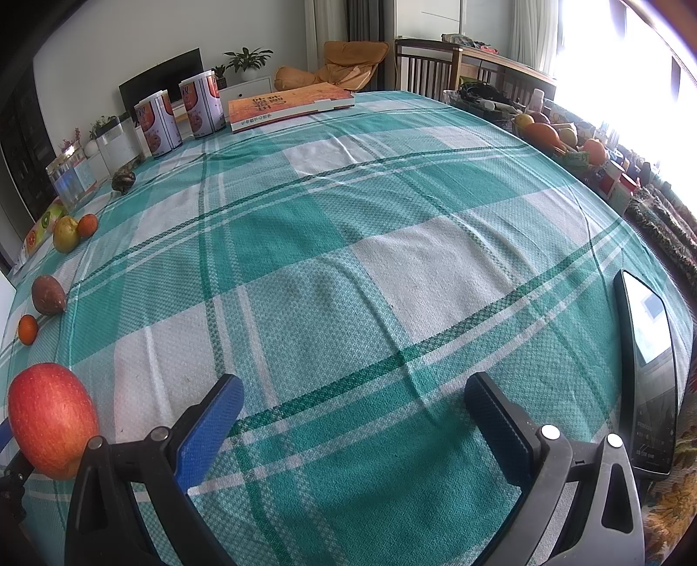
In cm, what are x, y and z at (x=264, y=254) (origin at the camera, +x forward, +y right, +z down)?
(16.1, -5.5, -2.9)

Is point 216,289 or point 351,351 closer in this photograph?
point 351,351

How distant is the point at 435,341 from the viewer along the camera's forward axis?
0.401ft

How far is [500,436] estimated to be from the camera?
0.237ft

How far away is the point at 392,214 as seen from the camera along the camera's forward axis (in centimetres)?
17.9

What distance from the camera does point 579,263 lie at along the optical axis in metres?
0.149

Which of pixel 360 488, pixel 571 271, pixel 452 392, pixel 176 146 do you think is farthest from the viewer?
pixel 176 146

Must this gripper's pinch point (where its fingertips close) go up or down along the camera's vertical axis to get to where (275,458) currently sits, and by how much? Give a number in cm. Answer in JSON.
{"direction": "down", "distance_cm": 2.9}

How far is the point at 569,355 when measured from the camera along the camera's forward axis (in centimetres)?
11.0

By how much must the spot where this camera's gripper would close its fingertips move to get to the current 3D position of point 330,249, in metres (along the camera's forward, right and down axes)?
(0.031, -0.015, -0.067)

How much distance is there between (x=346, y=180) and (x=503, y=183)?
5.91 inches

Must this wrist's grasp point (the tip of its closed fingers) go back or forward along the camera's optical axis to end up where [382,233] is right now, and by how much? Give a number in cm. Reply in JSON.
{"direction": "forward", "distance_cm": 3.9}

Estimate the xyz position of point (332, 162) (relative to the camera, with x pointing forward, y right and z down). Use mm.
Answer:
(230, -19, -130)

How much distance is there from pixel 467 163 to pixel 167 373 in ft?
0.999

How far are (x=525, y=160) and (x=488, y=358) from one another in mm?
287

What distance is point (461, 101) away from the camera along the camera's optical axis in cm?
51.3

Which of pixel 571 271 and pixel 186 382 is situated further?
pixel 571 271

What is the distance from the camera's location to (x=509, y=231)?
0.168 meters

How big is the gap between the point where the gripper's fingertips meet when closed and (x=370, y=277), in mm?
53

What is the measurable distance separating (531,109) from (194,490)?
1.058 m

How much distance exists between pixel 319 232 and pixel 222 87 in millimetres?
2737

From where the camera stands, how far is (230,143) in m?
0.297

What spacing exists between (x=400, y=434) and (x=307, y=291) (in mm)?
86

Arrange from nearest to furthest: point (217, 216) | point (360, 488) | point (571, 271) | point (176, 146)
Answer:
point (360, 488)
point (571, 271)
point (217, 216)
point (176, 146)

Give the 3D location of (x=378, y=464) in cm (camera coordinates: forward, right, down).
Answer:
(9.1, 1.0, 6.5)

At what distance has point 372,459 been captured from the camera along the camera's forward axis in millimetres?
92

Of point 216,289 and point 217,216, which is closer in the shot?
point 216,289
